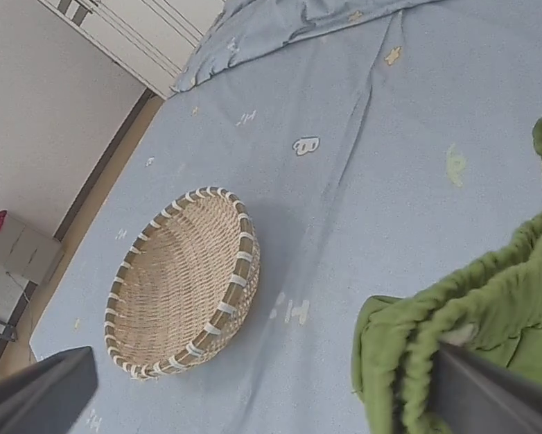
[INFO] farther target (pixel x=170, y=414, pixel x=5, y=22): Pixel x=5, y=22
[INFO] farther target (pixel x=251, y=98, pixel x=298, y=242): Pixel x=251, y=98
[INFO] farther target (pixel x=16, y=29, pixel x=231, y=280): Pixel x=16, y=29
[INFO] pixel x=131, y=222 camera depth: 84.4 centimeters
